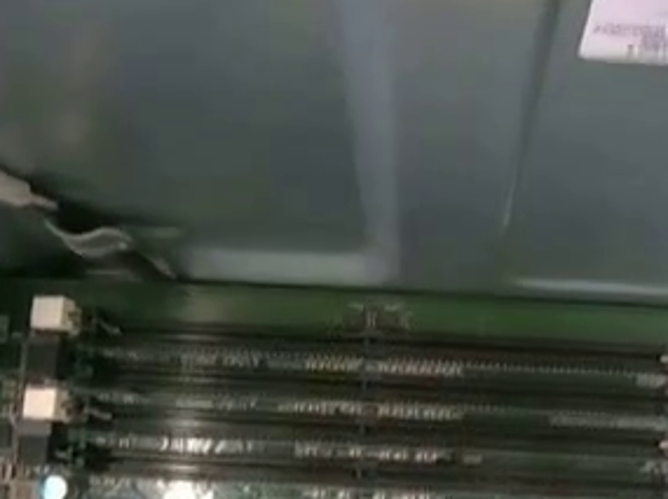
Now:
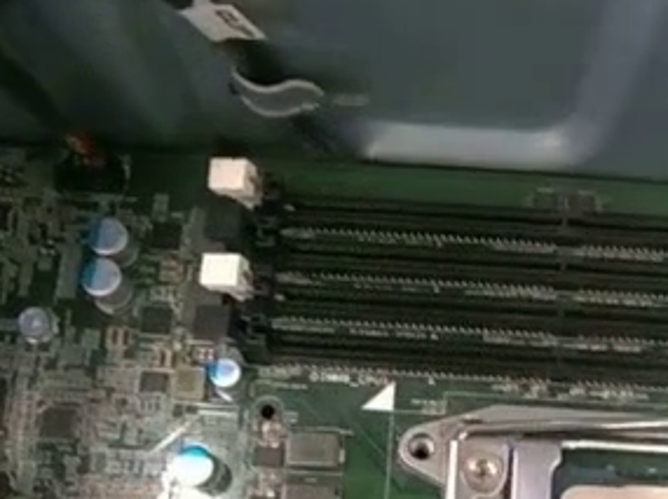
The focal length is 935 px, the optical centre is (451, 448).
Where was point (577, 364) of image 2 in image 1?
[380, 472]
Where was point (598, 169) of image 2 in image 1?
[404, 286]
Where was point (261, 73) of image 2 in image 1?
[74, 221]
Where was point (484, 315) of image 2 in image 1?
[294, 428]
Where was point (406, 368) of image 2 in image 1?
[224, 477]
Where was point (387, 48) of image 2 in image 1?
[178, 206]
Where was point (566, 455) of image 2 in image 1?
out of view
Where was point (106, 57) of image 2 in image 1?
out of view
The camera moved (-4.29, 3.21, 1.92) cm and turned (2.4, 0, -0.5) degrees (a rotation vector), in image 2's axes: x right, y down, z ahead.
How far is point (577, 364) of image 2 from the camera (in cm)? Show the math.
In image 1: (380, 472)
Lens distortion: small
With the camera's turn undone = (380, 472) rotated by (-2.4, 0, 0.5) degrees = (379, 511)
Parallax in x = 379 - 577 = -198 px
Pixels from centre = 379 - 451 = -72 px
Depth = (focal length * move right - pixels from centre * move ahead) / parallax = (935 * (-4.29) - (-72) * 1.92) / (-198) = (-4011.15 - (-138.24)) / (-198) = -3872.91 / (-198) = 19.6 cm
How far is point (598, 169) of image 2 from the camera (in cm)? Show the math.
In image 1: (404, 286)
Lens distortion: small
With the camera's turn undone = (404, 286) rotated by (-2.4, 0, 0.5) degrees = (406, 326)
Parallax in x = 406 - 598 = -192 px
Pixels from centre = 406 - 451 = -45 px
Depth = (focal length * move right - pixels from centre * move ahead) / parallax = (935 * (-4.29) - (-45) * 1.92) / (-192) = (-4011.15 - (-86.4)) / (-192) = -3924.75 / (-192) = 20.4 cm
